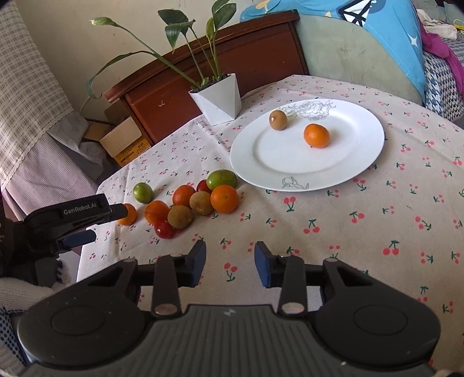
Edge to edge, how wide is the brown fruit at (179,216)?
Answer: roughly 1.1 inches
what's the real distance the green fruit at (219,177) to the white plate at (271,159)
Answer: roughly 2.7 inches
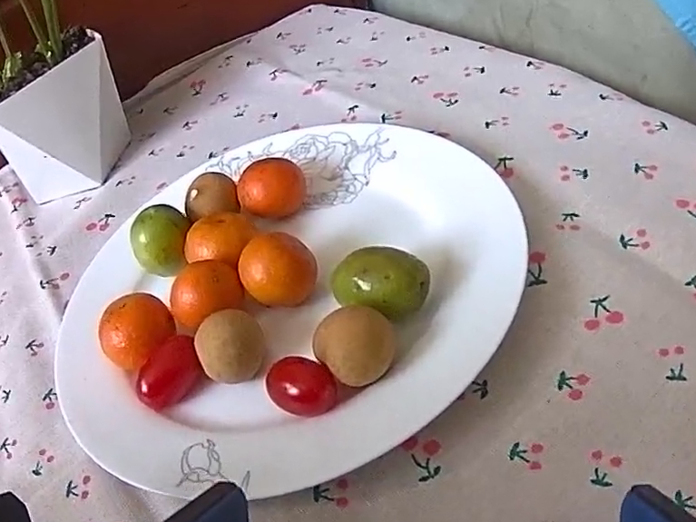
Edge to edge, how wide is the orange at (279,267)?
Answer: roughly 1.2 inches
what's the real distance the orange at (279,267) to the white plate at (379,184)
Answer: roughly 3.1 inches
